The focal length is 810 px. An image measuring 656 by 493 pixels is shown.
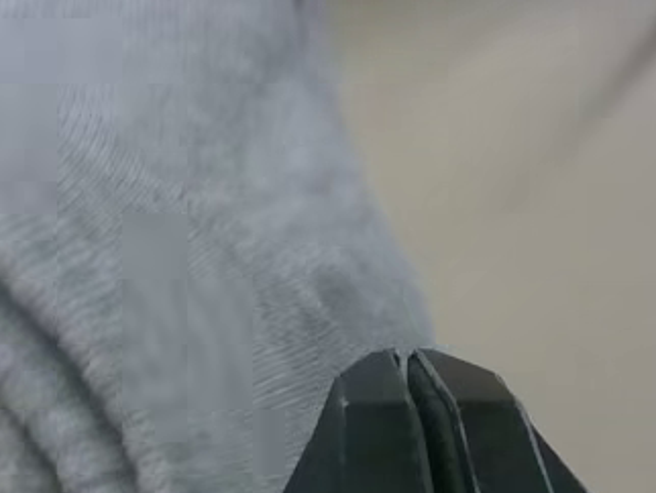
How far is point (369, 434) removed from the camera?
0.07 meters

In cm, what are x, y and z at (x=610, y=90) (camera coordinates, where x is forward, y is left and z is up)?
(23.8, -8.1, 4.5)

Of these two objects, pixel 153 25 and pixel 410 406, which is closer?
pixel 410 406

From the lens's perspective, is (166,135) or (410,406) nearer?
(410,406)

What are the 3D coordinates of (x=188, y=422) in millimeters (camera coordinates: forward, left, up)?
(86, 15, -19)

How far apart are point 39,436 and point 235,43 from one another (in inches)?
3.62

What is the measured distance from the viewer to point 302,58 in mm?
177

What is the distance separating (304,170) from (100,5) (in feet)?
0.15

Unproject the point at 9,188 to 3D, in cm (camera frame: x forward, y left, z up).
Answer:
(9.6, 3.8, 0.7)

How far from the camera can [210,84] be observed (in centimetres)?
14.1

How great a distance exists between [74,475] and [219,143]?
0.07 metres

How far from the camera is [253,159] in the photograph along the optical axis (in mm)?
135

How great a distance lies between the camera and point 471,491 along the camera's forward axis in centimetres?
6.5

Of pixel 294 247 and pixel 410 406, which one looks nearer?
pixel 410 406

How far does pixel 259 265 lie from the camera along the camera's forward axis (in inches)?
4.61

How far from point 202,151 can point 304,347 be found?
3.6cm

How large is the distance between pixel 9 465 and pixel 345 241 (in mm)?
67

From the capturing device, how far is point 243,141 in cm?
13.7

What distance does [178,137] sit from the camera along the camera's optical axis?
0.413 feet

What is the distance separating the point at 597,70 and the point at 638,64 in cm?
1.8

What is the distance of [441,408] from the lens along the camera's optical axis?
0.07 meters
